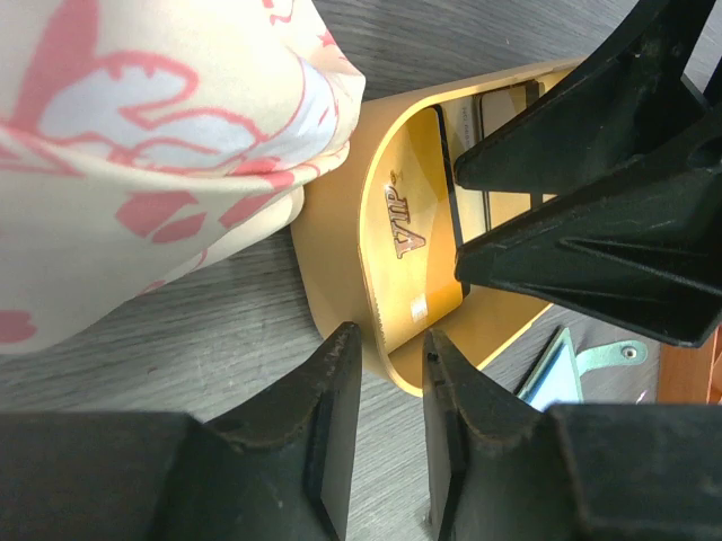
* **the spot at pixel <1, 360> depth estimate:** 122 mm
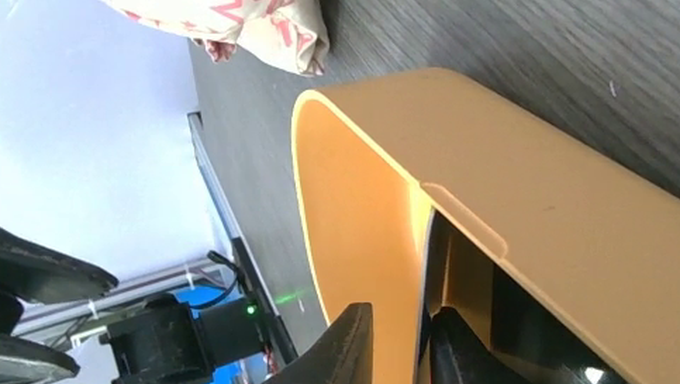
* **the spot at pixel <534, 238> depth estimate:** 101 mm
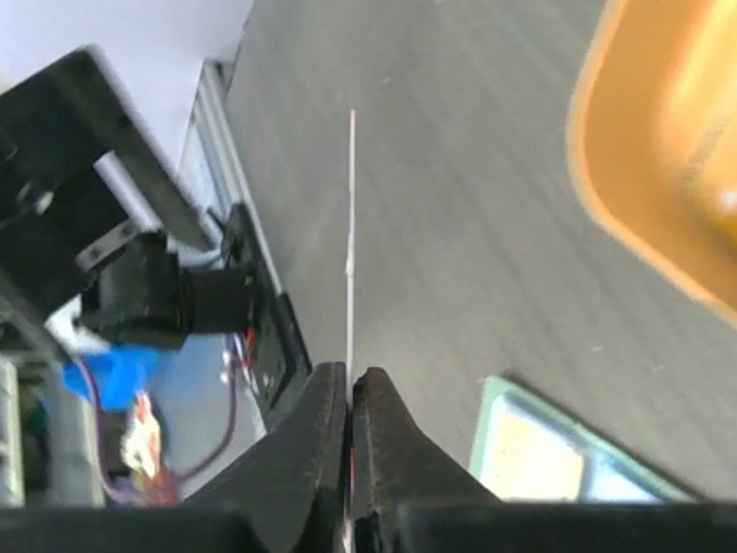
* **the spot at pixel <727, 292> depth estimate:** 224 mm
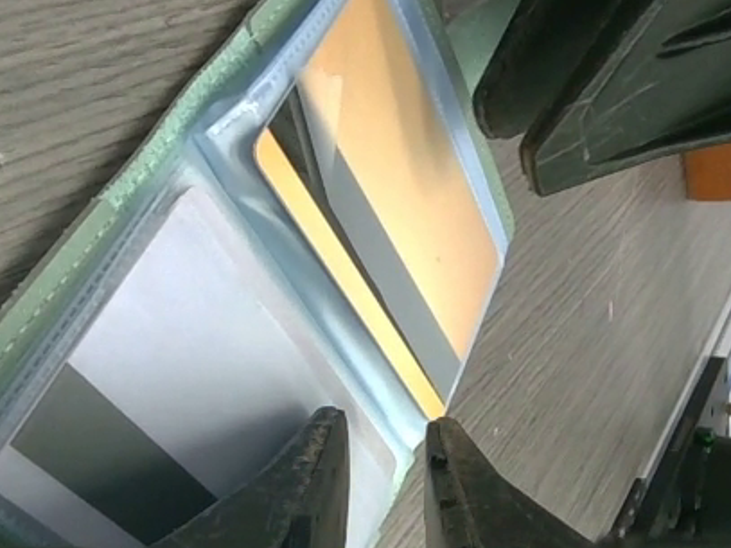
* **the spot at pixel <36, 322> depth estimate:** 104 mm
